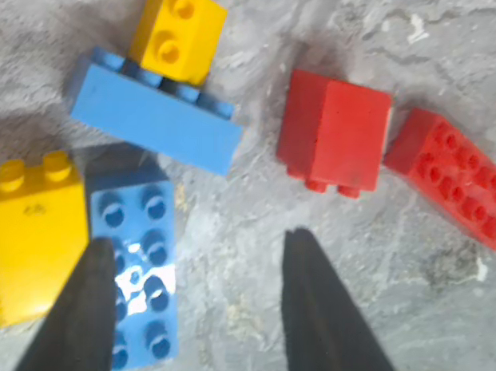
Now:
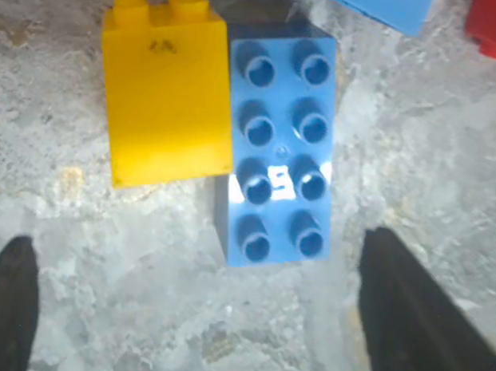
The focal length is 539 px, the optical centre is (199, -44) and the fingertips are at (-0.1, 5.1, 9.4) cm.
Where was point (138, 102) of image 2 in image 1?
[17, 255]
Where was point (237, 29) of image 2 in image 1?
[96, 183]
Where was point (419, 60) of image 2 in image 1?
[244, 183]
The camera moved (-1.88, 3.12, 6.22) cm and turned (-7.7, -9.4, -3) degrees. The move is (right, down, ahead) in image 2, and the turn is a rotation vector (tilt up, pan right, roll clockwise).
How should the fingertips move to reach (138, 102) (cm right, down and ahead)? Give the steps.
Same point in image 1: (17, 255)
Lens distortion: small, but non-square pixels can throw off triangulation
Depth by eye ≈ 13.7 cm
Right of the camera ≈ -1.5 cm
Down from the camera ≈ 3.5 cm
Offset = (right, down, depth) - fingertips = (-1.5, 3.5, 13.7) - (-0.1, 5.1, 9.4) = (-1.4, -1.6, 4.3) cm
Between the fingers? no
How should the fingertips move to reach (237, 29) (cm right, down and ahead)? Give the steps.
Same point in image 1: (96, 183)
Lens distortion: small, but non-square pixels can throw off triangulation
Depth by eye ≈ 16.5 cm
Right of the camera = (x - centre x) * depth / focal length = (237 - 199) * 16.5 / 539 = 1.2 cm
Down from the camera = (y - centre y) * depth / focal length = (29 - (-44)) * 16.5 / 539 = 2.2 cm
Offset = (right, down, depth) - fingertips = (1.2, 2.2, 16.5) - (-0.1, 5.1, 9.4) = (1.3, -2.9, 7.1) cm
Between the fingers? no
